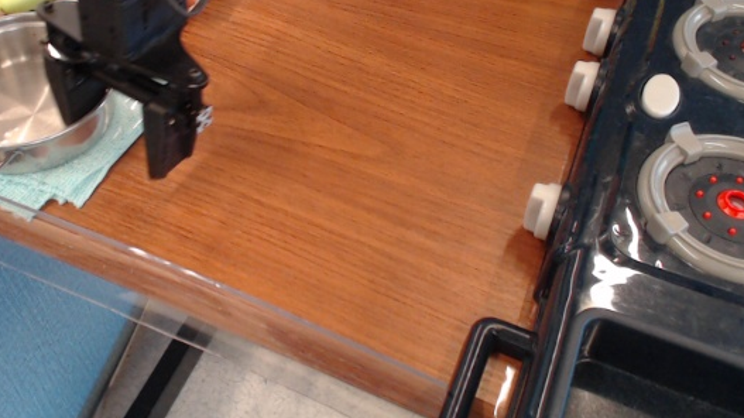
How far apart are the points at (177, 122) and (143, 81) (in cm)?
2.8
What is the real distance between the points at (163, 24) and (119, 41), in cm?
2.8
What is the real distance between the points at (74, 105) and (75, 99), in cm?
0.3
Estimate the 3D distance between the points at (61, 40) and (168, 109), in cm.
7.4
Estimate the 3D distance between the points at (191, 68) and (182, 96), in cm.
1.4
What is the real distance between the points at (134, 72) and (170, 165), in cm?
4.8
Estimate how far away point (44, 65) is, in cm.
42.5
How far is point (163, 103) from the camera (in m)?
0.391
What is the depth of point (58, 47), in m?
0.419
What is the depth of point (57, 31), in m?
0.421
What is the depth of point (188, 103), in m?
0.393
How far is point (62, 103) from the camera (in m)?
0.436
